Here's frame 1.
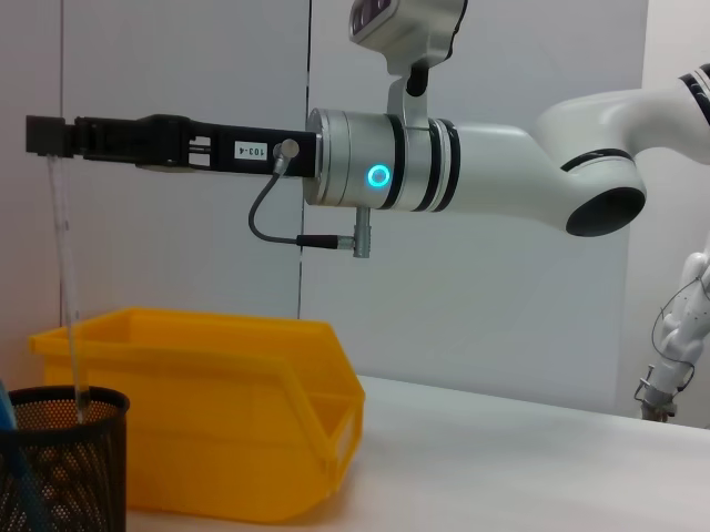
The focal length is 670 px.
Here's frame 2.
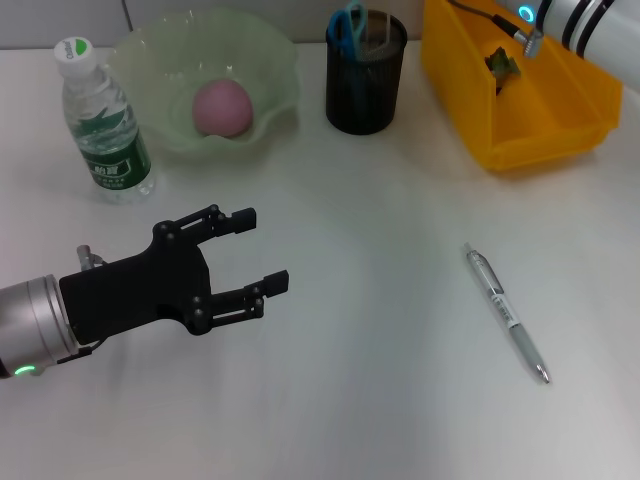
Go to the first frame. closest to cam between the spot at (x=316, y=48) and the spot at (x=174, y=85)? the spot at (x=174, y=85)
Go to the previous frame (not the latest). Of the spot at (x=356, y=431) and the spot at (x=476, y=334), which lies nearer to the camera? the spot at (x=356, y=431)
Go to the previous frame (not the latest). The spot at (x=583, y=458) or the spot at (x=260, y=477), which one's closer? the spot at (x=260, y=477)
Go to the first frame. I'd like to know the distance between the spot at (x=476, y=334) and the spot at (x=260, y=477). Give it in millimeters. 437 mm
